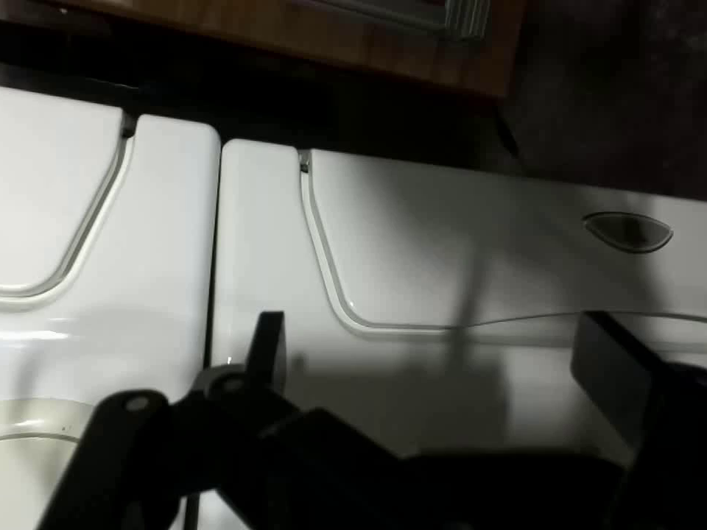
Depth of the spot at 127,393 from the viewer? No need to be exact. roughly 0.11 m
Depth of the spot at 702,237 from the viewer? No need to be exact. roughly 0.53 m
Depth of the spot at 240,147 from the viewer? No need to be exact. roughly 0.40 m
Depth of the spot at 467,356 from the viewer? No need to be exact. roughly 0.40 m
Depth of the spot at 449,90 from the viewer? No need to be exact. roughly 0.50 m
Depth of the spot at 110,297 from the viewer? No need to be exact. roughly 0.33 m
